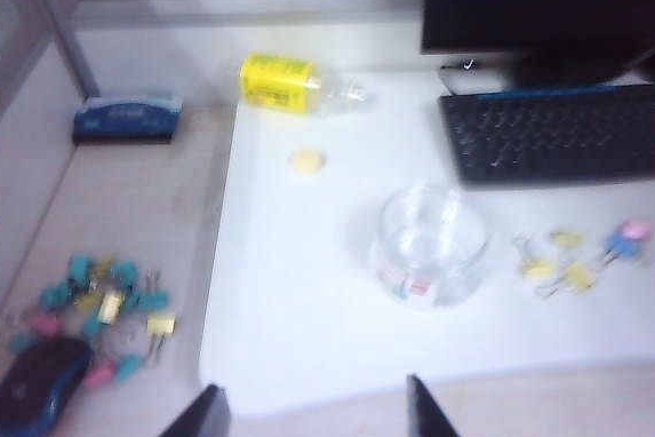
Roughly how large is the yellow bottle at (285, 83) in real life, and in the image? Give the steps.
Real size ≈ 15.2 cm
Edge pixels: (240, 77), (362, 95)
Size in pixels = sqrt((362 - 240)^2 + (95 - 77)^2) = 123 px
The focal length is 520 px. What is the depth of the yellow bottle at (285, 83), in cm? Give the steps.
Depth = focal length * real size / size in pixels = 520 * 15.2 / 123 = 64.3 cm
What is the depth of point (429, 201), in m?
0.521
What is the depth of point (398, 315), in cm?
45.9
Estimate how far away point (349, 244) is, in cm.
51.4
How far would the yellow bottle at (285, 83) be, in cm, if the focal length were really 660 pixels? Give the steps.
Depth = focal length * real size / size in pixels = 660 * 15.2 / 123 = 81.6 cm
